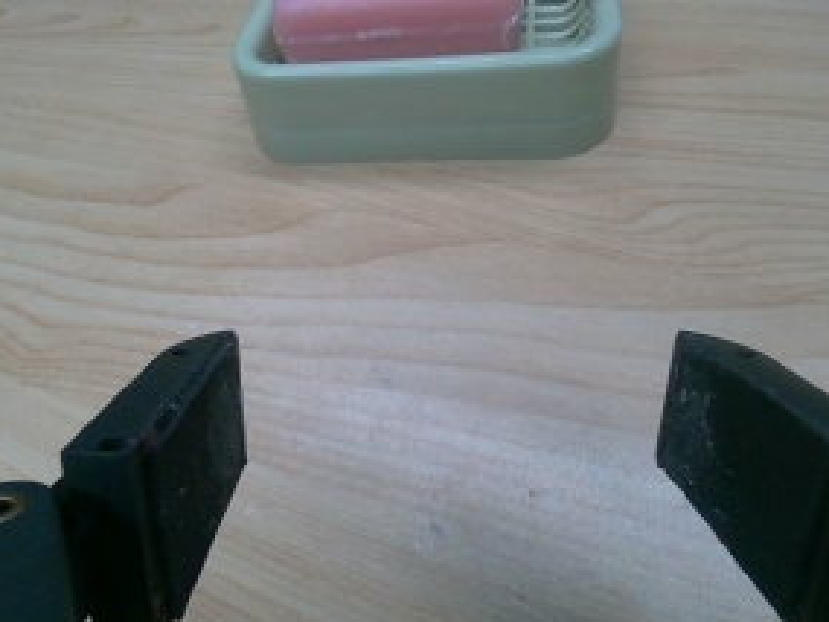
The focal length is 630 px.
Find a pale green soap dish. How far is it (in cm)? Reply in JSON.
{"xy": [519, 106], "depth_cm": 18.7}
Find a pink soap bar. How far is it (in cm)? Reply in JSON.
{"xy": [327, 30], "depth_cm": 19.4}
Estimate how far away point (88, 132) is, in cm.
24.7
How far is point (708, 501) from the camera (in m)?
0.088
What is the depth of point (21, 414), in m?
0.173
